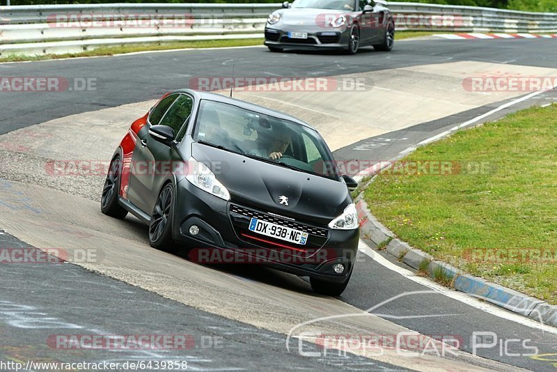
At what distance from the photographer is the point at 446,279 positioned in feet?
61.6

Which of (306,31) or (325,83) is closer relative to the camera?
(325,83)

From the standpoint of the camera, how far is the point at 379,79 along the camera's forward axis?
1772 inches

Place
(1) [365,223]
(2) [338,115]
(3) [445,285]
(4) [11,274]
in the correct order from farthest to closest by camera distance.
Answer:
(2) [338,115]
(1) [365,223]
(3) [445,285]
(4) [11,274]

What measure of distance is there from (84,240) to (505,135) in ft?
61.9

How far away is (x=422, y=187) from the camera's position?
1045 inches

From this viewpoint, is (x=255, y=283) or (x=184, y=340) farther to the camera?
(x=255, y=283)

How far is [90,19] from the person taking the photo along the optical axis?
1934 inches

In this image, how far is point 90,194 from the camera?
22.6m

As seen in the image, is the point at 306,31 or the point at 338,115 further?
the point at 306,31

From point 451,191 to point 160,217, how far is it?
32.2 feet

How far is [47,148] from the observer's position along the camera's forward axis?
2642 centimetres

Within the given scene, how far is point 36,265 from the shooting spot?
42.8ft

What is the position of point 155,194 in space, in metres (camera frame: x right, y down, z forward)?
(-1.20, 0.08, 17.39)

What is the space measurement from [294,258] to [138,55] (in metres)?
33.6

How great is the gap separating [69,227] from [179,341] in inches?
261

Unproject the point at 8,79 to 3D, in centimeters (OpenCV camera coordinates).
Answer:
(-556, -220, 3669)

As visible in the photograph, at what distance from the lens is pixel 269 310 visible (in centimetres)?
1291

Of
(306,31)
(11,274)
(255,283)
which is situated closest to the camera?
(11,274)

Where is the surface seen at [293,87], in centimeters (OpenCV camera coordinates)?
(34, -225, 4084)

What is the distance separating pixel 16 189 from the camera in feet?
66.3

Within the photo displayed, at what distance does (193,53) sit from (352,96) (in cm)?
1150

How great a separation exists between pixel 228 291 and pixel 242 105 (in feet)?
17.9
